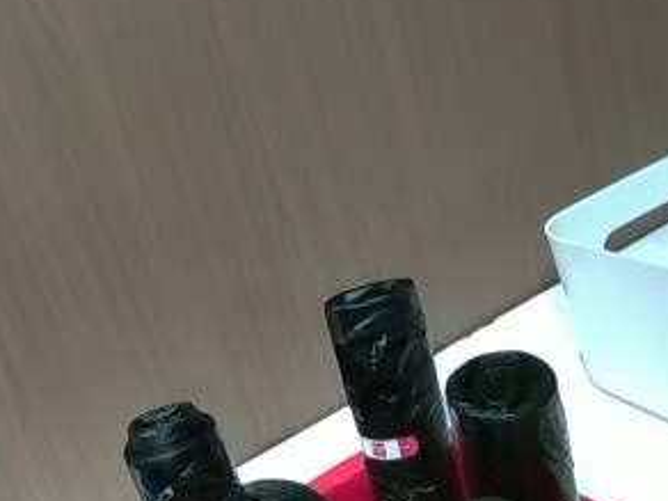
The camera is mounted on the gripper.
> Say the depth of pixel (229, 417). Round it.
63 centimetres.
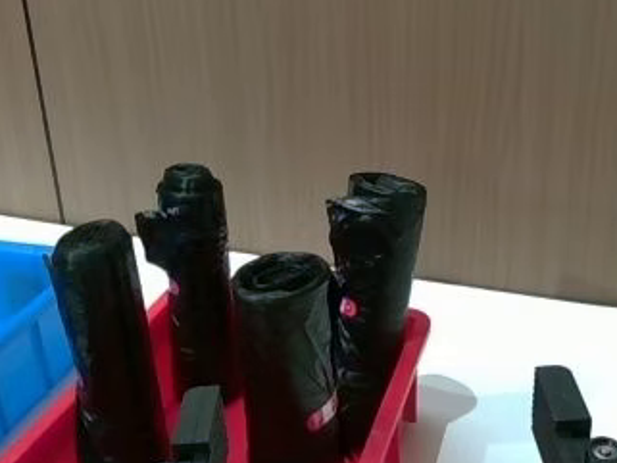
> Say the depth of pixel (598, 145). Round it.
56 centimetres.
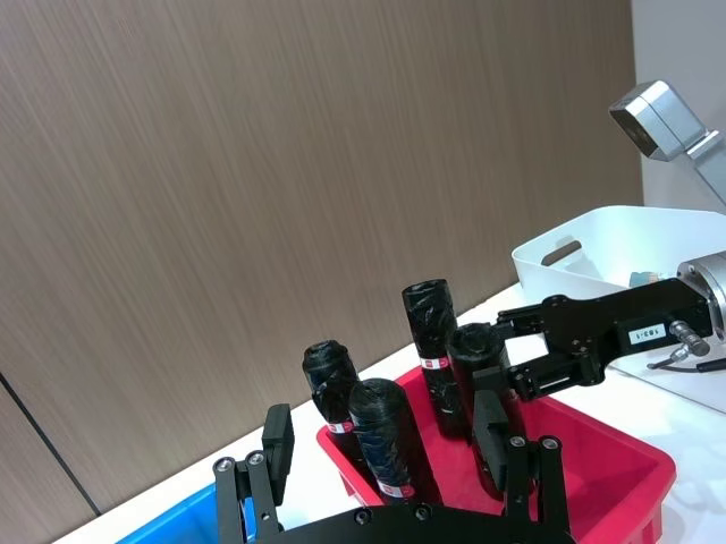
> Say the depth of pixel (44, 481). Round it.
48 centimetres.
